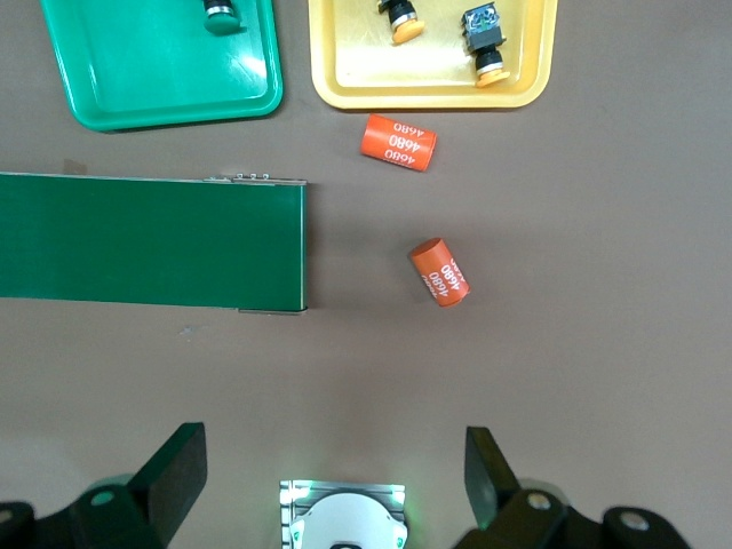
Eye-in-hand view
To grasp the orange cylinder at 432,260, the jaws have to slide right.
Moving straight along its axis, the tool tip reaches the level of the orange cylinder at 432,260 after 38.4 cm.
